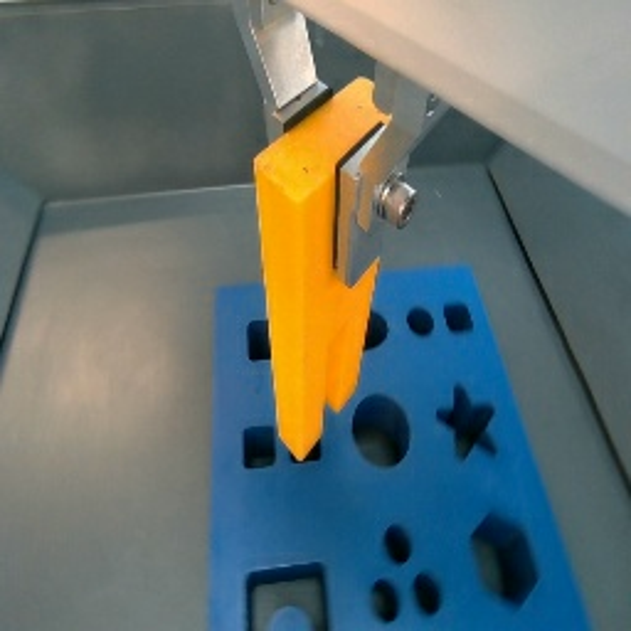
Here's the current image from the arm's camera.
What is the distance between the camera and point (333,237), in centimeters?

Somewhere near 13.6 centimeters.

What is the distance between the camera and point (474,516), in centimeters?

Somewhere near 25.4 centimeters.

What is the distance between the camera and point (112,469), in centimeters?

Somewhere near 31.0 centimeters.

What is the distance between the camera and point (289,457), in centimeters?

Somewhere near 27.1 centimeters.

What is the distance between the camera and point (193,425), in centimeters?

Somewhere near 32.8 centimeters.

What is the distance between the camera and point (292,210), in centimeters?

Somewhere near 11.8 centimeters.

